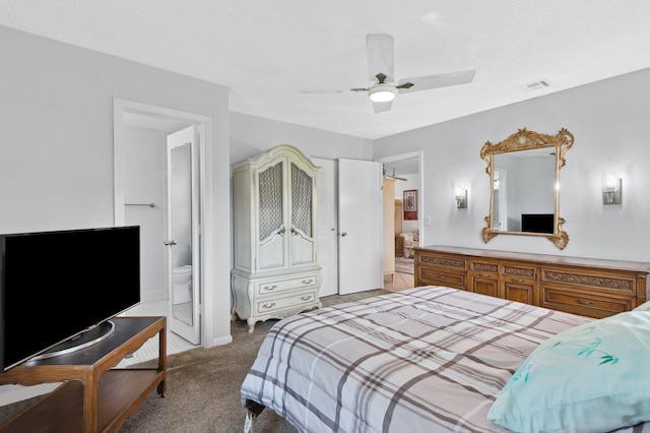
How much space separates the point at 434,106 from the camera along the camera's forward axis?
3658 mm

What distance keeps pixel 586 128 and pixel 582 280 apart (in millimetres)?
1439

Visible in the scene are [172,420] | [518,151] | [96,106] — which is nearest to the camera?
[172,420]

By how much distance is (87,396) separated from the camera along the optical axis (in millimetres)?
1506

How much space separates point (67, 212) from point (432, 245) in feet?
12.9

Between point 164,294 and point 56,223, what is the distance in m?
2.61

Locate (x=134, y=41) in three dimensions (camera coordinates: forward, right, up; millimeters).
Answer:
(2334, -1362, 1253)

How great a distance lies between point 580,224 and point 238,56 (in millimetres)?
3427

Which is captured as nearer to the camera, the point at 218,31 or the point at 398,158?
the point at 218,31

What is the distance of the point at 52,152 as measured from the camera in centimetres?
229

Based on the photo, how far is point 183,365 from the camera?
2.67m

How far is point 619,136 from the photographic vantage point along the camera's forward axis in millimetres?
2887

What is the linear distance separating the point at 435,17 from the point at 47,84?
2.66 meters

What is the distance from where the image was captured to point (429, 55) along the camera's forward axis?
2508mm

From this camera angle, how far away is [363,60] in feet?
8.45

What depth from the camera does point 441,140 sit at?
170 inches

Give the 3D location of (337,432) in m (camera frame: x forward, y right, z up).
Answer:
(1.27, 0.05, -0.84)

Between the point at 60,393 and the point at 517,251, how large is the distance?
160 inches

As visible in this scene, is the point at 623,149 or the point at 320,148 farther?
the point at 320,148

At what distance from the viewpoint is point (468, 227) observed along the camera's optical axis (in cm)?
404

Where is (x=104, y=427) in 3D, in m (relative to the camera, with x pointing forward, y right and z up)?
(1.62, -1.10, -1.05)

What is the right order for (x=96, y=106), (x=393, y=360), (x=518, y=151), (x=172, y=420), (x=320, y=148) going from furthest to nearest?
(x=320, y=148)
(x=518, y=151)
(x=96, y=106)
(x=172, y=420)
(x=393, y=360)

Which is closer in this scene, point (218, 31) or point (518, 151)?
point (218, 31)
